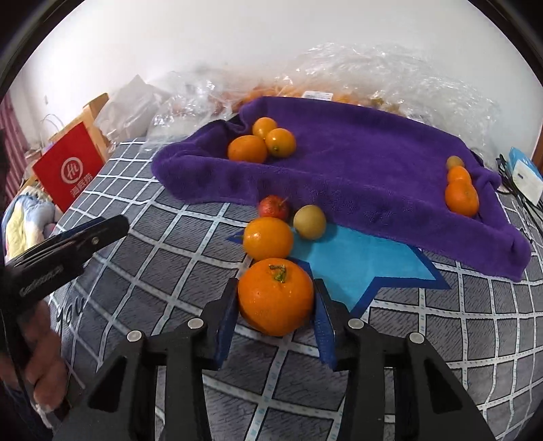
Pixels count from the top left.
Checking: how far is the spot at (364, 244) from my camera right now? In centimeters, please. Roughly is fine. 15
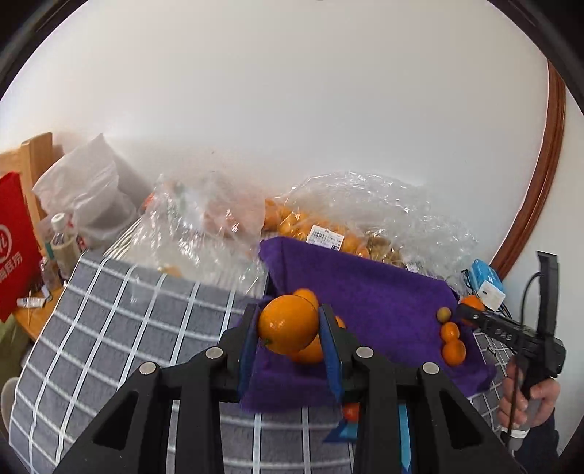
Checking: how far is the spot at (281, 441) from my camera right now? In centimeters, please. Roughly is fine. 14
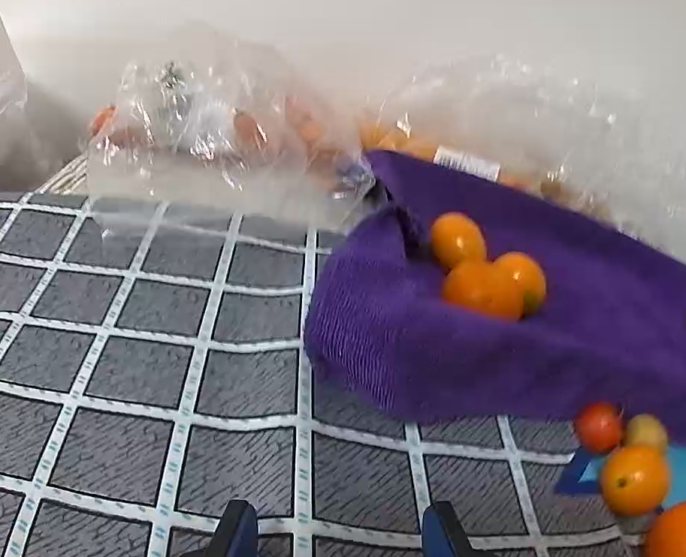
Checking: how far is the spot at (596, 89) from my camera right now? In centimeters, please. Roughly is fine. 38
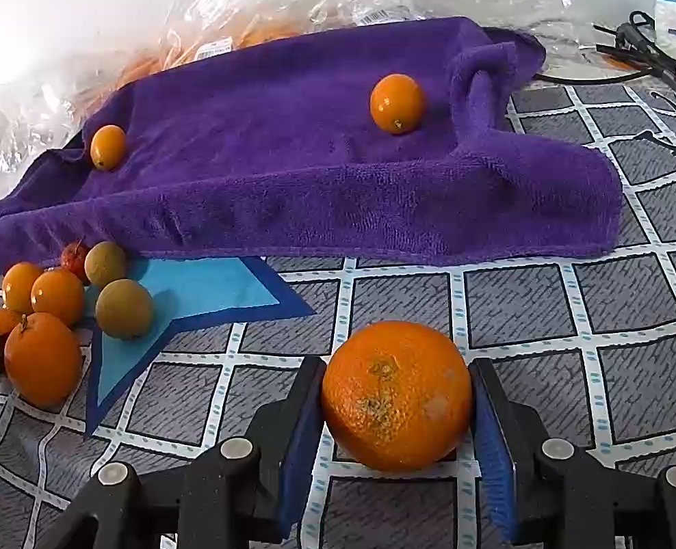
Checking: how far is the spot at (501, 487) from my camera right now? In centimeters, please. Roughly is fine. 7
